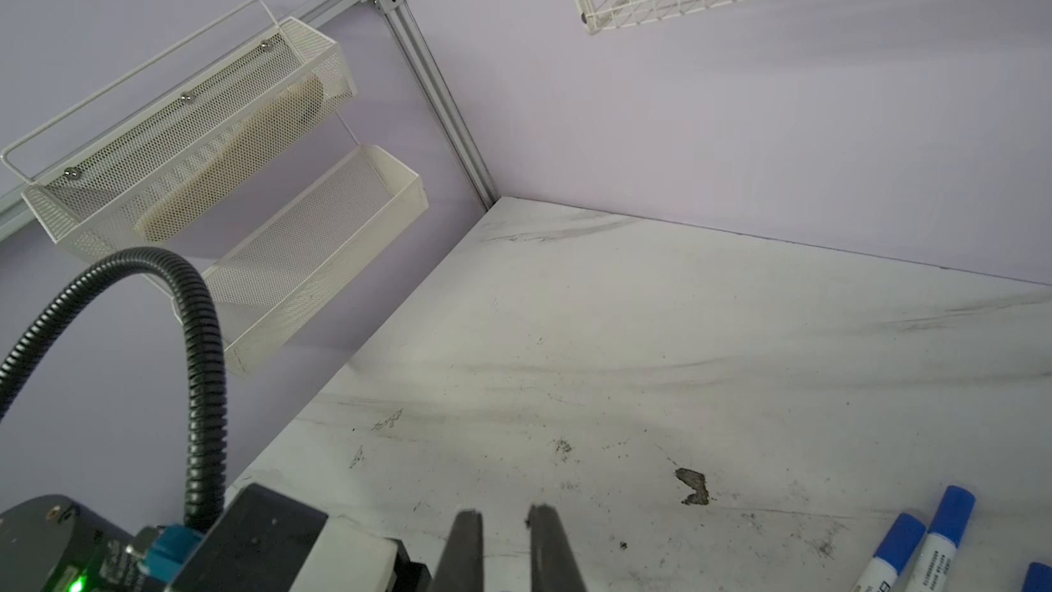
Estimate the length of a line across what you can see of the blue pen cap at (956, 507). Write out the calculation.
True size ≈ 3.3 cm
Edges: (944, 536), (964, 489)
Apparent size = √((964 − 944)² + (536 − 489)²) = 51 px
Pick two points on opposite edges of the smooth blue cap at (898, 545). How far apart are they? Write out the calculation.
True size ≈ 3.3 cm
Edges: (887, 562), (916, 519)
Apparent size = √((916 − 887)² + (562 − 519)²) = 52 px
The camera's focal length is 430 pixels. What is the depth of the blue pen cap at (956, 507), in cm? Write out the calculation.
Distance = focal length × true size ÷ apparent size = 430 × 3.3 ÷ 51 = 27.8 cm
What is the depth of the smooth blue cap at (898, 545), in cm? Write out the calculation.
Distance = focal length × true size ÷ apparent size = 430 × 3.3 ÷ 52 = 27.3 cm
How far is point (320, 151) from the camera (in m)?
0.64
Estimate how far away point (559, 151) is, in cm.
63.6
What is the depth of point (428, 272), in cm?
81.1
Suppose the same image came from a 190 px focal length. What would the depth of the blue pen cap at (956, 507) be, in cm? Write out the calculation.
Distance = focal length × true size ÷ apparent size = 190 × 3.3 ÷ 51 = 12.3 cm
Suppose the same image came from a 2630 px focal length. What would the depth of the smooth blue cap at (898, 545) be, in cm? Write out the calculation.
Distance = focal length × true size ÷ apparent size = 2630 × 3.3 ÷ 52 = 166.9 cm
